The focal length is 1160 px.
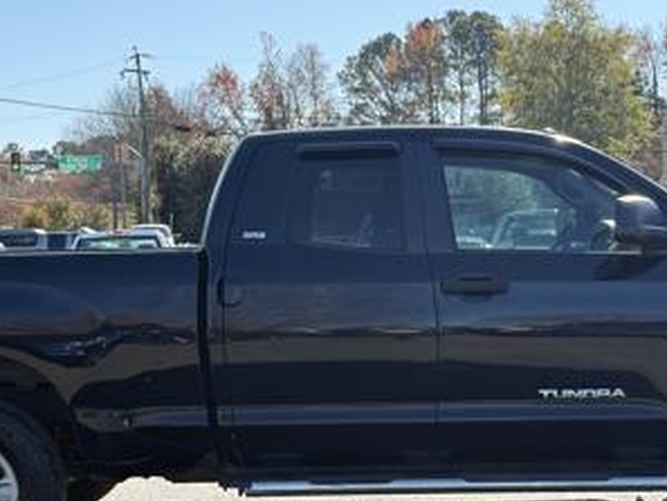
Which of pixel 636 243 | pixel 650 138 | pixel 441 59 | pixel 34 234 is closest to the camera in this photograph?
pixel 636 243

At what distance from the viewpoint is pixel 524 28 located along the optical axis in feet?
171

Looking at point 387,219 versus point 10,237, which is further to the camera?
point 10,237

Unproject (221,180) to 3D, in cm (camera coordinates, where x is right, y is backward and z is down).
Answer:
(-53, -549, -33)

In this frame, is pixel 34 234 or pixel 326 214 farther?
pixel 34 234

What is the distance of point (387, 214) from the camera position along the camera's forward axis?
5452mm

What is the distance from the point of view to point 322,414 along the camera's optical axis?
17.4ft

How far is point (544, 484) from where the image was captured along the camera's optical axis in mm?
5312

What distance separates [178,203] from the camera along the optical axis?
60712 mm

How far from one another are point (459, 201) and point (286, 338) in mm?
1038

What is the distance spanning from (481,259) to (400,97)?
74.6 metres

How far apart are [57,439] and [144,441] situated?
48 centimetres

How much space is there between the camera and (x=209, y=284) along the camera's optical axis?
532 centimetres

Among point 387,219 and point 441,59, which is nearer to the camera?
point 387,219

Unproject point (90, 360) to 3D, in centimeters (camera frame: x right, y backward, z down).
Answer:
(-111, -533, 50)

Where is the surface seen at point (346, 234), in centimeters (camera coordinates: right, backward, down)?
(6, -543, -7)

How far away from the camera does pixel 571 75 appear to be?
50.6m

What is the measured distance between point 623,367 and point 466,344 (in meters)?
0.73

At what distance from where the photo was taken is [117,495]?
7409mm

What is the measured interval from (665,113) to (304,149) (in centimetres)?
6428

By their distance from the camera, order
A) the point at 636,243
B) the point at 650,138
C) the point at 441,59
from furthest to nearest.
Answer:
1. the point at 441,59
2. the point at 650,138
3. the point at 636,243

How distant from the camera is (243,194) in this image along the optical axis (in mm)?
5486

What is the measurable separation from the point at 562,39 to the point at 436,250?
4699 cm
